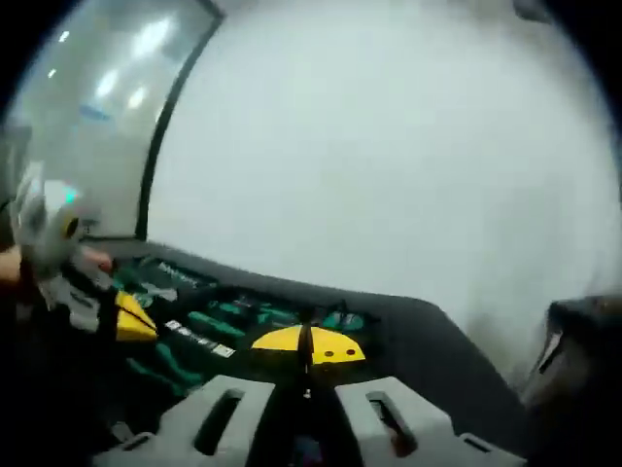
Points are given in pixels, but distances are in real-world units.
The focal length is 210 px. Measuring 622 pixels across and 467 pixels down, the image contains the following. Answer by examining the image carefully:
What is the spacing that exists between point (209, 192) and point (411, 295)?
0.751m

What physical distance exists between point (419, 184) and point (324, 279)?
1.252 feet

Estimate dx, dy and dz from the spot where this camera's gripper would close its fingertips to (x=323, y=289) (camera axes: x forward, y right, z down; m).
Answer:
(0.394, 0.025, 0.092)

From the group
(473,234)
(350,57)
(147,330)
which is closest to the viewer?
(147,330)

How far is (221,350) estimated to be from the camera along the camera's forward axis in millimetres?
178

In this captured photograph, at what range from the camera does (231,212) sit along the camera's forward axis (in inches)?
25.81

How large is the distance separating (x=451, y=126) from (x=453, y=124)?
0.052 feet

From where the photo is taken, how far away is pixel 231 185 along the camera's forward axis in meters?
0.654

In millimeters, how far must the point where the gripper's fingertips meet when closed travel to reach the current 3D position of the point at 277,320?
173

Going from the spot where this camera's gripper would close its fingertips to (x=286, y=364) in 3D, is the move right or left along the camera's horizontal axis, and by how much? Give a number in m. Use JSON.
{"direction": "left", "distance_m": 0.020}

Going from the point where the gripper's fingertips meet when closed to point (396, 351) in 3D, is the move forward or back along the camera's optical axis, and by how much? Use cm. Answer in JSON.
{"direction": "forward", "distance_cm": 8.5}

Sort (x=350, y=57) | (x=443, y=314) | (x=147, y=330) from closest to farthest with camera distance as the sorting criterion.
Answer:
1. (x=147, y=330)
2. (x=443, y=314)
3. (x=350, y=57)

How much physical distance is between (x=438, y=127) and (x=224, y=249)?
0.800 meters

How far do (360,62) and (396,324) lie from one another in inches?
30.96

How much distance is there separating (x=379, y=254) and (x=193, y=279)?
46.1 centimetres

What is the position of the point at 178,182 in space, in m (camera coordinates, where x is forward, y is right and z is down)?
(0.733, -0.560, -0.216)

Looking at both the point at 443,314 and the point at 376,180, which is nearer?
the point at 443,314

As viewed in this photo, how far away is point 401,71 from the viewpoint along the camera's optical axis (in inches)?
19.12

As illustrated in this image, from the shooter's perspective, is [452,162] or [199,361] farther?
[452,162]

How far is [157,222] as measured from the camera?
30.58 inches

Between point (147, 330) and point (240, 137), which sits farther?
point (240, 137)

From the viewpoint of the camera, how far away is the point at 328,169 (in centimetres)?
56.5

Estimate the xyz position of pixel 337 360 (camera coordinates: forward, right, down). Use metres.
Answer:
(0.072, 0.012, 0.052)

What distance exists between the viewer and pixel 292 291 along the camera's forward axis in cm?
45.2

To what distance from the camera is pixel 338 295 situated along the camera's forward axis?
0.470 metres

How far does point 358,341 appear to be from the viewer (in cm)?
23.2

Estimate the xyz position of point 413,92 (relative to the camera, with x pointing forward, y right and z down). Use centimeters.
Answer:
(48.2, 33.4, -44.8)
